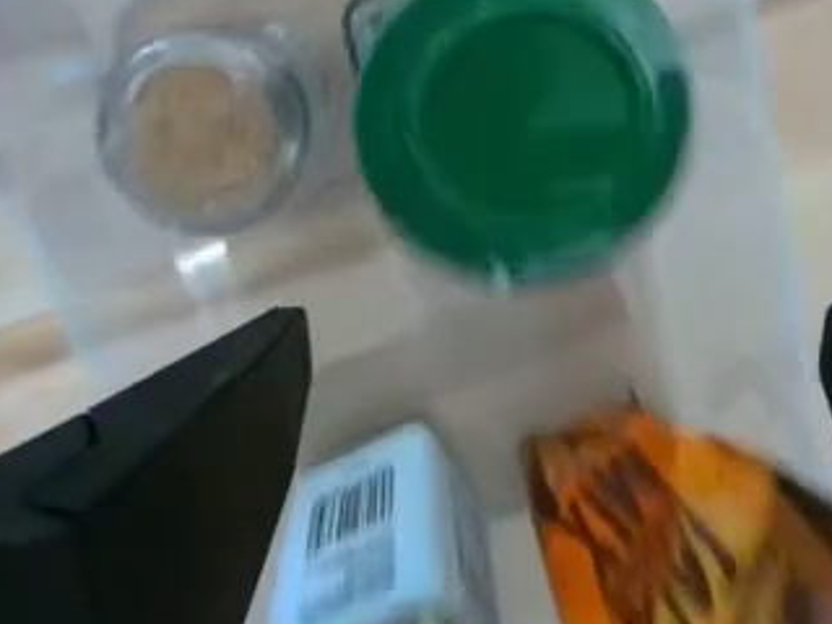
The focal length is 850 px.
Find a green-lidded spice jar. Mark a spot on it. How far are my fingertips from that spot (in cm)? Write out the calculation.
Where the fingertips would meet: at (571, 340), depth ≈ 11.0 cm
Green-lidded spice jar: at (523, 81), depth ≈ 10.3 cm
Forward = object depth - fingertip depth = 10.3 - 11.0 = -0.7 cm
Right of the fingertips ≈ -0.6 cm
Down from the fingertips ≈ -3.3 cm
Distance = √(forward² + right² + down²) = √((-0.7)² + (-0.6)² + (-3.3)²) = 3.4 cm
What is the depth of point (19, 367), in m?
0.224
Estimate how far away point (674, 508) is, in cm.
18.9
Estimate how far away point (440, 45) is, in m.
0.102
